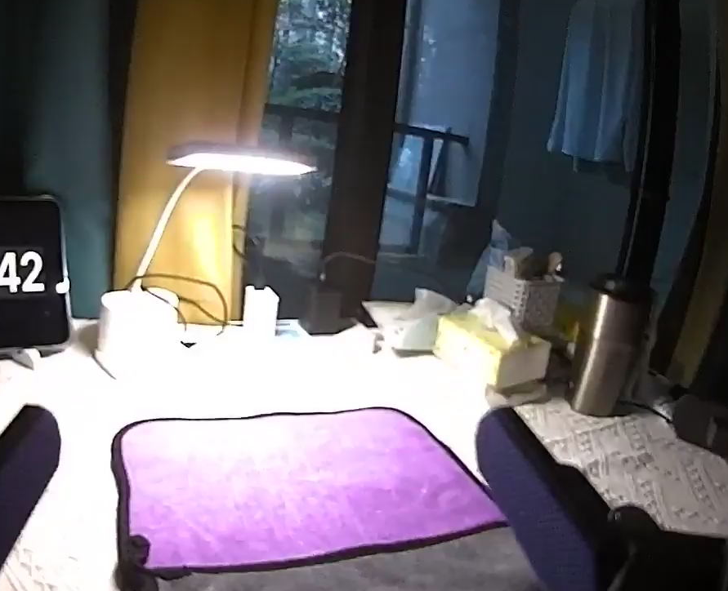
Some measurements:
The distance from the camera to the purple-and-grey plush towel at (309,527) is 33 cm.
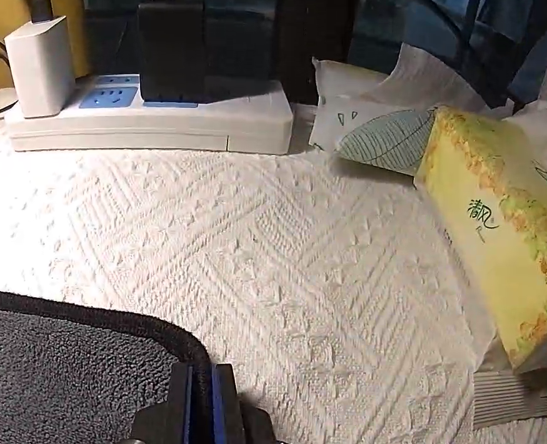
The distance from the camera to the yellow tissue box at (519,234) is 12 cm.
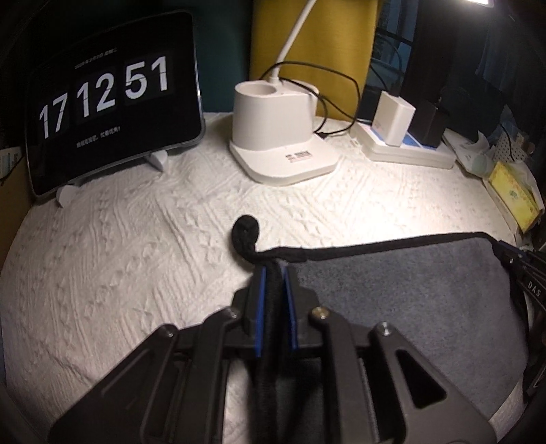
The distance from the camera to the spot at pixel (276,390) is 7 cm.
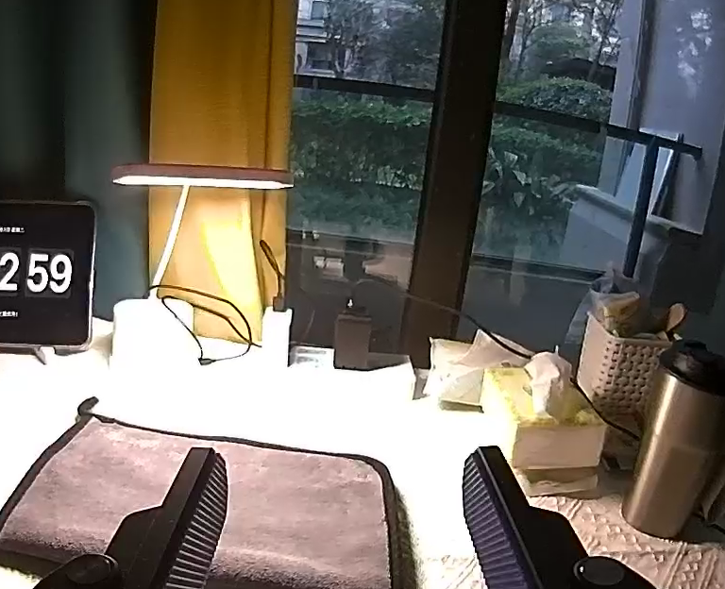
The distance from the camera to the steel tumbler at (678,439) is 41 cm.
